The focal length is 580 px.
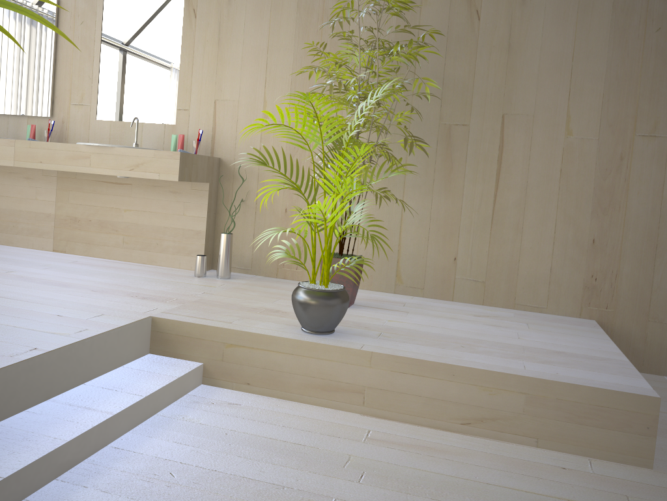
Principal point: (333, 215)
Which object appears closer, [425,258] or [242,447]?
[242,447]

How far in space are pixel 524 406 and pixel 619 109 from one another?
6.44ft

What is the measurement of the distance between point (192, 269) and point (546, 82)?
2533 mm

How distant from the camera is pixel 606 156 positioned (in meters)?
3.32

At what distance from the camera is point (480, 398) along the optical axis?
222 centimetres

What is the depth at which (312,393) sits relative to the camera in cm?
240

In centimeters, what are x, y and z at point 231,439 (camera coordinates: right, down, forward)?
(-36, 79, 203)

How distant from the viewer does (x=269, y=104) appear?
385 centimetres

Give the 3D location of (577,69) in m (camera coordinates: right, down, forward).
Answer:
(1.42, -0.85, 3.35)

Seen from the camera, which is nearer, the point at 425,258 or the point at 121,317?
the point at 121,317

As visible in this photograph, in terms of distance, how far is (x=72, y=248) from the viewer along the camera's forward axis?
13.6ft

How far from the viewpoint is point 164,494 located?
5.41 ft

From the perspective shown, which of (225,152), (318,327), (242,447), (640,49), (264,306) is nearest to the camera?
(242,447)

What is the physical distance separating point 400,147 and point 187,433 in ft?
7.23

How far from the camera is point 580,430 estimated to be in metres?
2.13

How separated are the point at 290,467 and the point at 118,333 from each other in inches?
37.4

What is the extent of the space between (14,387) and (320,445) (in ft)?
3.39

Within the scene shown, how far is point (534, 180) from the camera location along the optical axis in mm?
3431

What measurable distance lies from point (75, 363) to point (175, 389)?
0.40 metres

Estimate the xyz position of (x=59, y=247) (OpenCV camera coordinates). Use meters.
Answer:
(-1.98, 0.23, 4.17)

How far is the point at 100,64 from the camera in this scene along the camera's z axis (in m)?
4.19

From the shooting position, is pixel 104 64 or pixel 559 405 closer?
pixel 559 405

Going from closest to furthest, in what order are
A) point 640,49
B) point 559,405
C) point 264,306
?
1. point 559,405
2. point 264,306
3. point 640,49
